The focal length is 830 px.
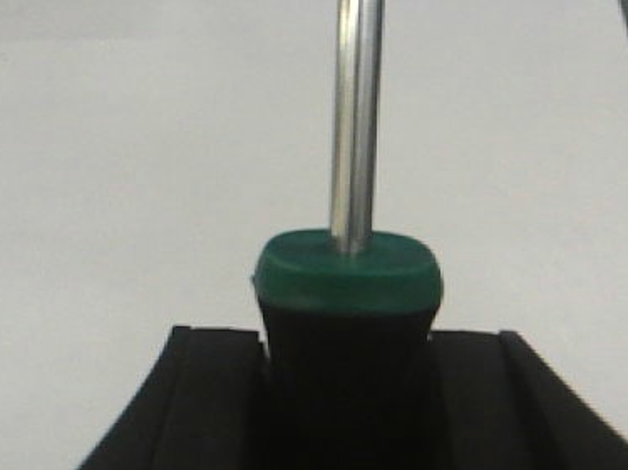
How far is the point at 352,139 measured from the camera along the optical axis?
0.361ft

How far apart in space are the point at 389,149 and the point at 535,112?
0.12 meters

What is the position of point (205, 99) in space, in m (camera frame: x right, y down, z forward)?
(-0.090, -0.112, 0.682)

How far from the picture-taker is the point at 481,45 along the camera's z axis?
700mm

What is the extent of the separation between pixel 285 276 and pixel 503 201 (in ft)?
1.67

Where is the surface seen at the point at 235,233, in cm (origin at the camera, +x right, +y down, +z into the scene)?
(-5.6, -0.2, 59.2)

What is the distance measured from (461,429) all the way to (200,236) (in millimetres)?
510

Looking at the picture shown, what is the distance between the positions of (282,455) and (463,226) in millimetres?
493

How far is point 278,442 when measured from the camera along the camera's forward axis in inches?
4.02

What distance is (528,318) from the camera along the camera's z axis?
533mm

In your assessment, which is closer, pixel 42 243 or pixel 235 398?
pixel 235 398

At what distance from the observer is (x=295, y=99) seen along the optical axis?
674 millimetres

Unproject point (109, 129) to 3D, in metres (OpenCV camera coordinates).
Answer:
(-0.163, -0.085, 0.666)

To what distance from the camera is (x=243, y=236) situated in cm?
58.9

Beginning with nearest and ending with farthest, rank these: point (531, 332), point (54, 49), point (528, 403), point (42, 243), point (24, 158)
1. point (528, 403)
2. point (531, 332)
3. point (42, 243)
4. point (24, 158)
5. point (54, 49)

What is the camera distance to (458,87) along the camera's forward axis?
67.0cm

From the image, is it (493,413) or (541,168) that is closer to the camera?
(493,413)

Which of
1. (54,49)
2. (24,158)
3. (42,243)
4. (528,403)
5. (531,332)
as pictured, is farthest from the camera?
(54,49)

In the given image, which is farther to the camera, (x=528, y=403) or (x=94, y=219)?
(x=94, y=219)

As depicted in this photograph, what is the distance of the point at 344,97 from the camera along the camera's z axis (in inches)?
4.45

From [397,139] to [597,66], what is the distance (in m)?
0.19

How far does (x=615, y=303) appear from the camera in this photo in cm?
53.5

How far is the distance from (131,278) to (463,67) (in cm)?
32.2
